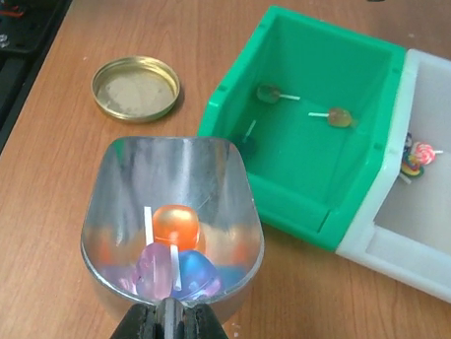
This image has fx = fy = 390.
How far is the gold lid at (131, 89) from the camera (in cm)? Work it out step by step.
Real size ≈ 8.6 cm
Opposite edges: (92, 89), (179, 89)
Size in the image = 179 - 92 = 87 px
Depth = focal length × real size / size in the image = 390 × 8.6 / 87 = 38.6 cm
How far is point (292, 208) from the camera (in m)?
0.272
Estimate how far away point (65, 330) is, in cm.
25.6
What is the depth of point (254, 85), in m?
0.380
